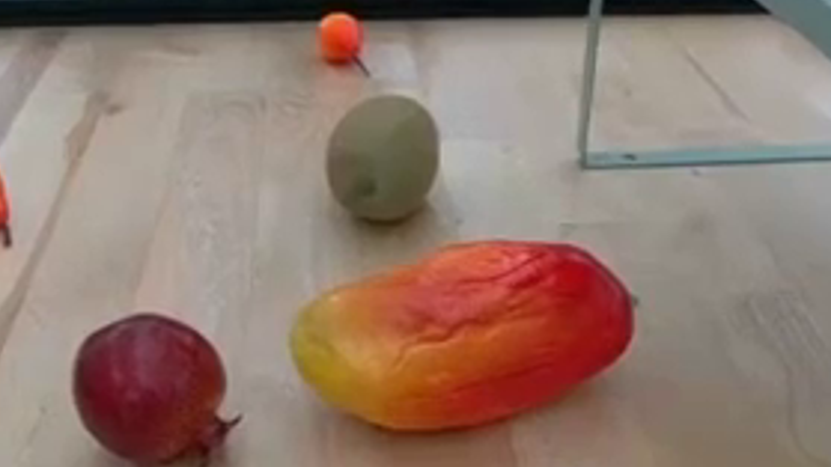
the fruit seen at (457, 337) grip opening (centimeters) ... 6.0
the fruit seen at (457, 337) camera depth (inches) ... 12.5
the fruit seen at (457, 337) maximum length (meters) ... 0.113
